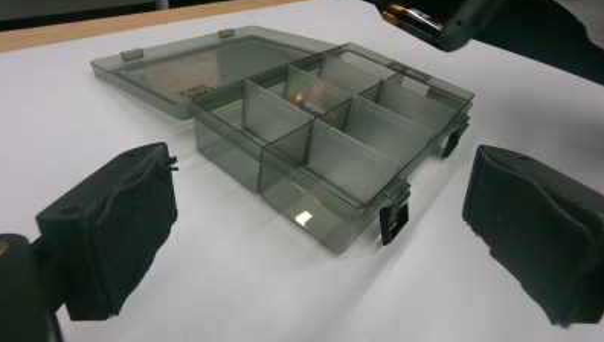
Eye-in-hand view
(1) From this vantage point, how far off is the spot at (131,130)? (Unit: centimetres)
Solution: 24.2 cm
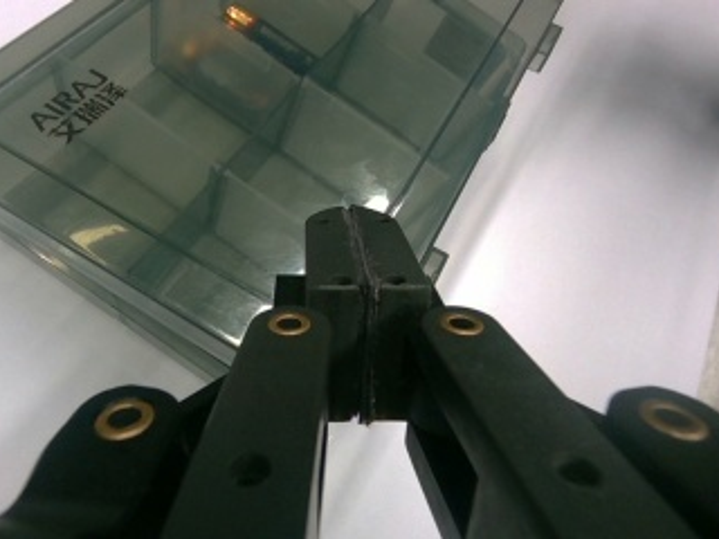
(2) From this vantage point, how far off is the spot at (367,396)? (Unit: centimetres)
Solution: 8.9 cm
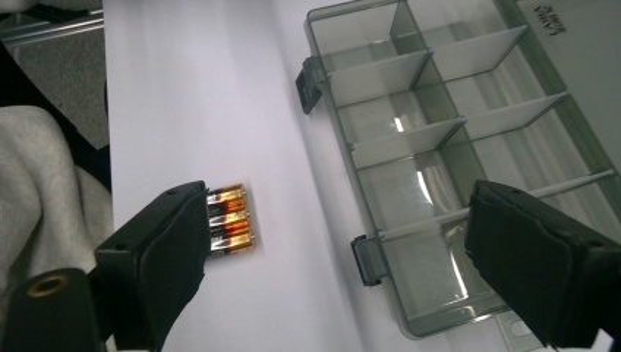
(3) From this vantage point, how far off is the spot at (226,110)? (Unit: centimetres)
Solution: 23.1 cm
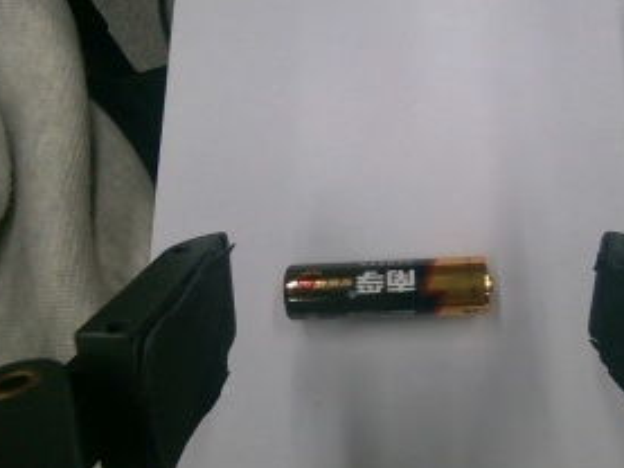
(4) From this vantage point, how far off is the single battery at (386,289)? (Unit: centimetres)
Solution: 11.4 cm
